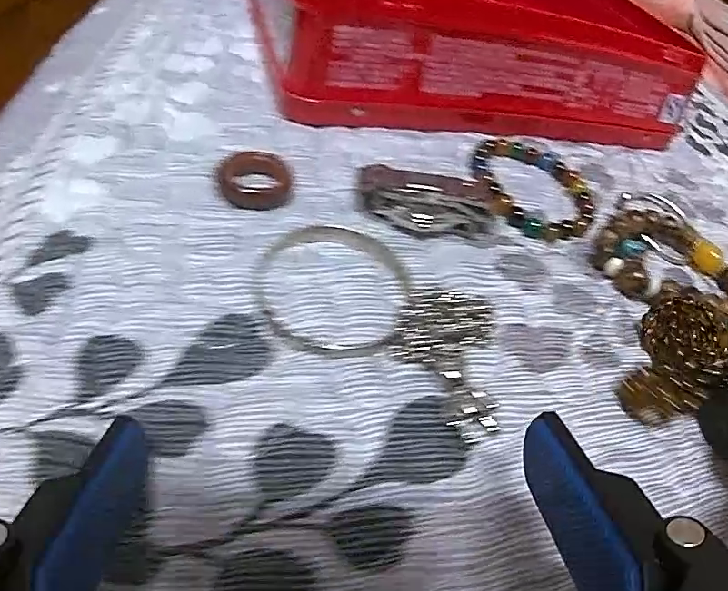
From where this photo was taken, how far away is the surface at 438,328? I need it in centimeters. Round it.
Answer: 16
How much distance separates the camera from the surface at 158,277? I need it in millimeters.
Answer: 162
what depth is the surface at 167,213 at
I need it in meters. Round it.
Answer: 0.18
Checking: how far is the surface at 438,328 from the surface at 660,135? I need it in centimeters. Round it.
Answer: 23
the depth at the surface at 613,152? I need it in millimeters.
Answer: 285
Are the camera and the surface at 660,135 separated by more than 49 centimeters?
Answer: No.
